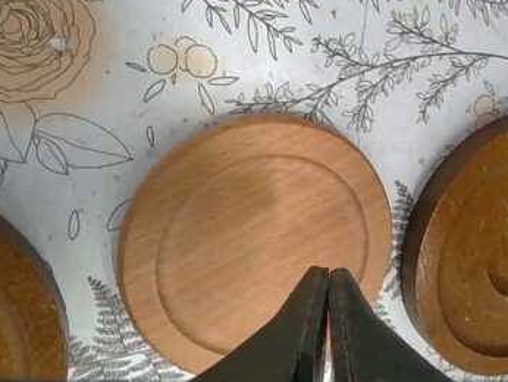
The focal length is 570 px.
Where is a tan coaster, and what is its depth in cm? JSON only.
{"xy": [256, 243], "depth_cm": 17.9}
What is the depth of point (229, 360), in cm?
8.6
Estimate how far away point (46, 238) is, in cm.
16.0
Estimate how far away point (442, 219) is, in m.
0.20
